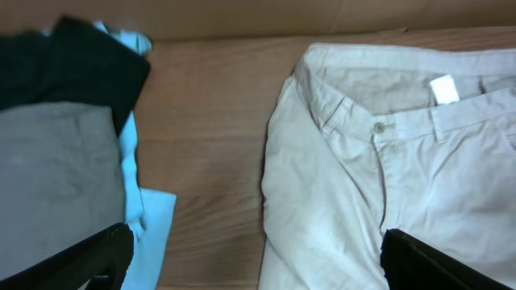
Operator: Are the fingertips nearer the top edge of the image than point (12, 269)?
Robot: Yes.
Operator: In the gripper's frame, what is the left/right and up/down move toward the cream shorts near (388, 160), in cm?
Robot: Move the gripper 19.4 centimeters right and 12.2 centimeters down.
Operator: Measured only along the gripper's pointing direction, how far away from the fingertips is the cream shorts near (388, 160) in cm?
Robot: 27.4 centimeters from the fingertips.
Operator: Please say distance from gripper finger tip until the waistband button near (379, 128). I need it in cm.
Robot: It measures 36.7 centimeters.
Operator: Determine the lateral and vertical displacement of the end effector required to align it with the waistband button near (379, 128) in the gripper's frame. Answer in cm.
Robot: Move 18.6 centimeters right and 8.2 centimeters down.
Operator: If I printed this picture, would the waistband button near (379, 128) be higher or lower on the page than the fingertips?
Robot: In the picture, the waistband button near (379, 128) appears higher than the fingertips.
